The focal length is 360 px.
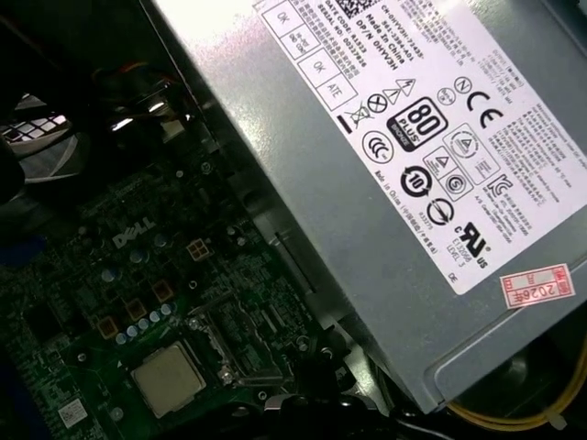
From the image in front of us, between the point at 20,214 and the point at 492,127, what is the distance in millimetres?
188

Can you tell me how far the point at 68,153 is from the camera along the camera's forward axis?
0.162 m

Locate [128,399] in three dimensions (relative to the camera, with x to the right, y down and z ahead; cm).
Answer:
(-9.5, 10.1, 20.7)

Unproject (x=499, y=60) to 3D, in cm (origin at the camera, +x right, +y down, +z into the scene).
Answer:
(4.8, -3.8, 8.3)

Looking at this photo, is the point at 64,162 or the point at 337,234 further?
the point at 64,162

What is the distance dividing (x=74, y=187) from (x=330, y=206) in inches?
5.46

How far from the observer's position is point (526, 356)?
22.5cm

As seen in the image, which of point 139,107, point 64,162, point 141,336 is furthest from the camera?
point 141,336

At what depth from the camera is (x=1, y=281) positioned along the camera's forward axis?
213 mm

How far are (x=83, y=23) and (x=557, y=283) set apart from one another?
0.166 metres

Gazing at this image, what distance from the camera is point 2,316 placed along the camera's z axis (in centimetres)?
21.1

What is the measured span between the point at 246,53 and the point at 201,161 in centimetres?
15.2

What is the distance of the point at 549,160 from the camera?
80mm

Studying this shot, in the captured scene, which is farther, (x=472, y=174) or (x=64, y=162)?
(x=64, y=162)

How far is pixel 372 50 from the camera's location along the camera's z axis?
0.083 m

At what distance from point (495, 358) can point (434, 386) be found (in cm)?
1.4

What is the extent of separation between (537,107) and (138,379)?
0.220 meters

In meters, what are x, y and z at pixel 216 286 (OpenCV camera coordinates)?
(-0.046, 0.037, 0.216)

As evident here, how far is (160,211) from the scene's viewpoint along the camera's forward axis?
0.221 metres

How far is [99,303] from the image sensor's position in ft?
0.698

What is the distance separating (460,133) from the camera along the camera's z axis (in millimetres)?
81

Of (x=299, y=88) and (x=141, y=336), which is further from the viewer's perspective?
(x=141, y=336)

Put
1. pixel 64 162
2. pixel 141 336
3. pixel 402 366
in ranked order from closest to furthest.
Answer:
pixel 402 366 < pixel 64 162 < pixel 141 336
